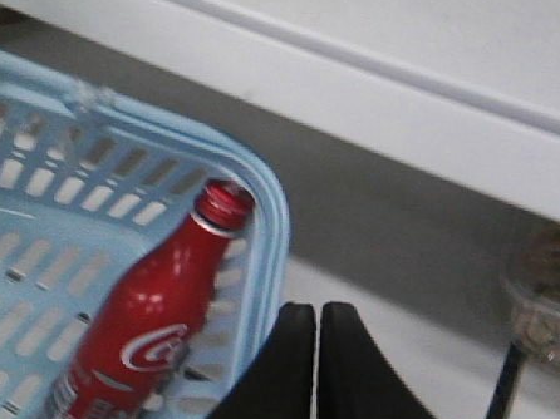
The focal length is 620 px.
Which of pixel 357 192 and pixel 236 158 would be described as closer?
pixel 236 158

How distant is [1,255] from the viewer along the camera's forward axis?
0.43 meters

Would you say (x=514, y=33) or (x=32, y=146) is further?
(x=32, y=146)

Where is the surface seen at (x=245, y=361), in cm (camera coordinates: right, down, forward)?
(-1.6, 7.2, 30.1)

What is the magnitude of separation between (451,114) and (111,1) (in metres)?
0.16

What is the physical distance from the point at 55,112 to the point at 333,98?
141mm

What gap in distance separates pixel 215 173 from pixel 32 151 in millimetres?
105

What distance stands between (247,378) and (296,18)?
0.19 m

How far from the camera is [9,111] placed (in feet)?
1.04

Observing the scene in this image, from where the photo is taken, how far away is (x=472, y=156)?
0.754ft

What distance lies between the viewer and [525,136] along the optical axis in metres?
0.22

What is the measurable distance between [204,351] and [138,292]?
0.05 metres

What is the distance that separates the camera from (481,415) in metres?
0.46

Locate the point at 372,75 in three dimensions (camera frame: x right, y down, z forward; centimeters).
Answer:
(3.6, -5.2, 23.7)

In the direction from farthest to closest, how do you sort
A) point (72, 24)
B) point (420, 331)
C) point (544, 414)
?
point (420, 331), point (544, 414), point (72, 24)

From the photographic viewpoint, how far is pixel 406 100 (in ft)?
0.77

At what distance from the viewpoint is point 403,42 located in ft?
0.81

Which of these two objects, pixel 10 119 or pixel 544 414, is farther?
pixel 544 414

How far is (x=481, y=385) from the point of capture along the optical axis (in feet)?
1.57

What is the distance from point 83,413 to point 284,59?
0.726 ft

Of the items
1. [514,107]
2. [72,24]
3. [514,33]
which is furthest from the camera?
[72,24]

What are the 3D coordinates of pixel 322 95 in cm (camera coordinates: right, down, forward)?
(1.7, -4.6, 25.0)

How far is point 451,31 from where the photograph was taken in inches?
10.12
